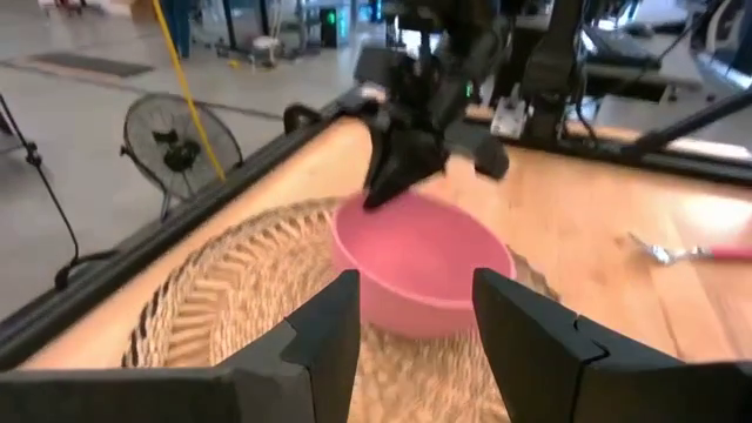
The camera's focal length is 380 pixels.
Input: The bowl located at (410, 254) — how far ahead of the fingertips along the approach axis, in centimetres? Number only.
Output: 23.0
